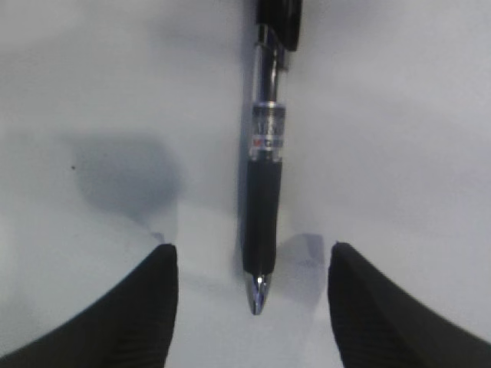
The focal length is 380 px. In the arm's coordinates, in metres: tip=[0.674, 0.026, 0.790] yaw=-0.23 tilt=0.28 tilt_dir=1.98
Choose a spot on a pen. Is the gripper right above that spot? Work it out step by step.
Pen: at (277, 15)
Spot straight below the gripper: (255, 265)
Error right in the image ≈ 0.005 m
Error up in the image ≈ 0.078 m
Image right, in the arm's axes = (cos(yaw), sin(yaw)) = (cos(-0.23), sin(-0.23)) = (0.974, -0.228)
Image up, in the arm's axes = (-sin(yaw), cos(yaw)) = (0.228, 0.974)
Move = error right × image right + error up × image up = 0.005 × (0.974, -0.228) + 0.078 × (0.228, 0.974) = (0.023, 0.075) m
Target = tip + move = (0.674, 0.026) + (0.023, 0.075) = (0.697, 0.101) m
Distance to move = √(0.023² + 0.075²) = 0.078 m
Lined up (within 0.02 m)? 0.078 ≥ 0.02, so no
